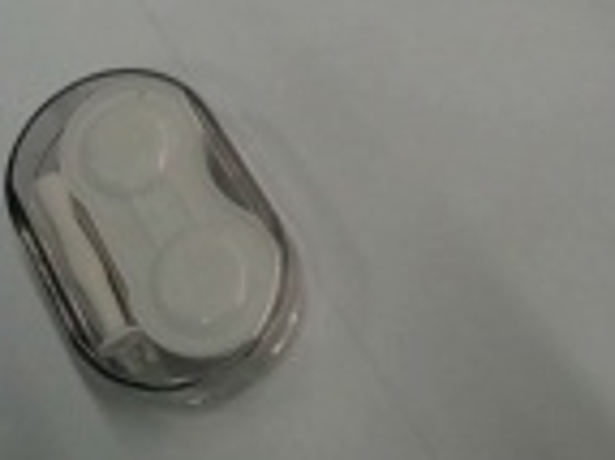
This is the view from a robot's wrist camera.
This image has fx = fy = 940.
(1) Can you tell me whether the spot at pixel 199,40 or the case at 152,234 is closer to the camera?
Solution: case at 152,234
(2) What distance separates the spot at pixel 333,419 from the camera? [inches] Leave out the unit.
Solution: 6.6
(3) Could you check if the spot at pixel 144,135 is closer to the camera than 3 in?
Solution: no
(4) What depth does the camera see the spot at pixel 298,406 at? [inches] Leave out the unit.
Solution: 6.7
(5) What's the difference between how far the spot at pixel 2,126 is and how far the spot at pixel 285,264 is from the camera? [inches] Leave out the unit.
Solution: 1.4
